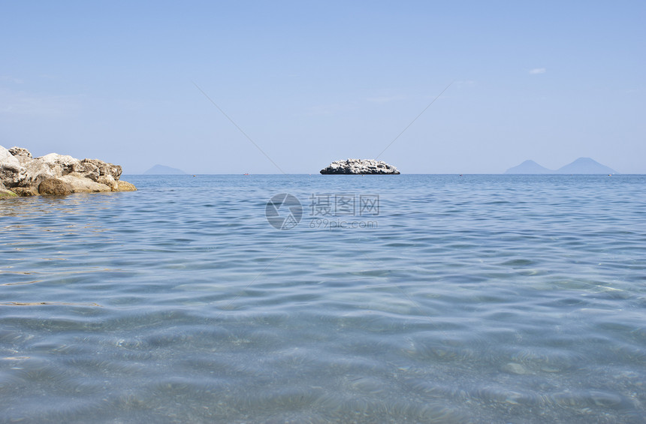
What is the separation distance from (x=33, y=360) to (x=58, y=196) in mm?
24924

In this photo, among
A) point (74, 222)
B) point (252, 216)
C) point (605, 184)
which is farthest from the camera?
point (605, 184)

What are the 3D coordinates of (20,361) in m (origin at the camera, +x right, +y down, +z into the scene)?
(-2.49, 1.23, 3.60)

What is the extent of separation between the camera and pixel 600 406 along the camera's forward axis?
3023mm

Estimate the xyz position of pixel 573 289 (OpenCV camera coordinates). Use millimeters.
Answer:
(3379, 1044, 5883)

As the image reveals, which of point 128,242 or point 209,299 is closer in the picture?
point 209,299

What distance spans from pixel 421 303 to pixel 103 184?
2964 centimetres

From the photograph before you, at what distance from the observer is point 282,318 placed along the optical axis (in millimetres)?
4738

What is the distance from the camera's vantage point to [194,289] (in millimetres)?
5898

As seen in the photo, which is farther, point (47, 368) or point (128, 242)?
point (128, 242)

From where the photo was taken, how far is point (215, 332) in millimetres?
4297

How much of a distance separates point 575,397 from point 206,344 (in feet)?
9.89

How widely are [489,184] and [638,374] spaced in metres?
54.9

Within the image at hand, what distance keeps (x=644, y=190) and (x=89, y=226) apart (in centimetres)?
4301

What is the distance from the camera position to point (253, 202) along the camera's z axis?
24.2 m

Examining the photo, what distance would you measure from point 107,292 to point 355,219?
10374 mm

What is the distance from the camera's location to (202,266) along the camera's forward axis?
288 inches

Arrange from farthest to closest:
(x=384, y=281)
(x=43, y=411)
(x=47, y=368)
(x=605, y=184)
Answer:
(x=605, y=184) > (x=384, y=281) > (x=47, y=368) > (x=43, y=411)

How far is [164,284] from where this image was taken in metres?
6.15

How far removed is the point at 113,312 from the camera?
488 centimetres

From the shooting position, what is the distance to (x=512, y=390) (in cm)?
322

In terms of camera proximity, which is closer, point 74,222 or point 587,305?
point 587,305

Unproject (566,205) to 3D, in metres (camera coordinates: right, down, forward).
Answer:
(11.09, -0.27, 19.84)
